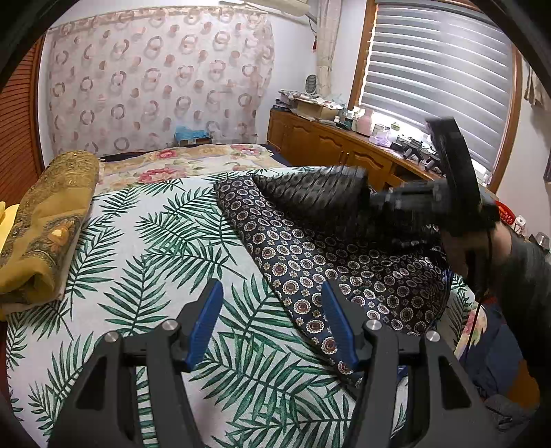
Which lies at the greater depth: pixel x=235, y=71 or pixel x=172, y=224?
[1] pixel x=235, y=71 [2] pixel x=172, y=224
[1]
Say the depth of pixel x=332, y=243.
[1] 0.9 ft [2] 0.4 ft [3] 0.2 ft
[1]
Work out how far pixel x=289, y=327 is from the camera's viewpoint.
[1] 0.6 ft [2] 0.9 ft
[1]
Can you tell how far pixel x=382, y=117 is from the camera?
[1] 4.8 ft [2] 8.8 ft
[1]
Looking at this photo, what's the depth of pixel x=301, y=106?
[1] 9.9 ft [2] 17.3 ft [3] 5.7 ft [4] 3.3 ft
[3]
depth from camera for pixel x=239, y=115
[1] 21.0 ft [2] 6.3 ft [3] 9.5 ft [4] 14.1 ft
[2]
